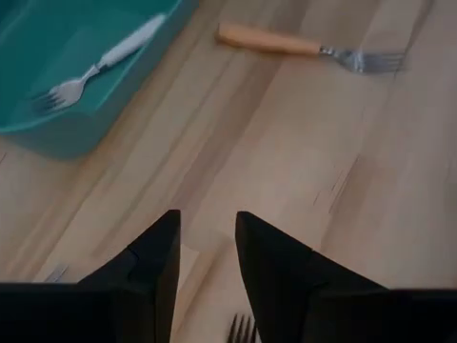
Prompt: Where is the white-handled fork located at 103,65 left-right relative to the gripper fingers, and how far? Tell me briefly.
Response: Estimate: 3.6 inches to the left.

Prompt: How deep is the white-handled fork located at 103,65 relative to the fingertips, in the gripper's pointing direction? Tell me briefly.
Response: The white-handled fork located at 103,65: 8.8 inches.

Prompt: which way in the cam pic up or down so the jaws face the white-handled fork located at 103,65
Tell me briefly.
Response: Shift up.

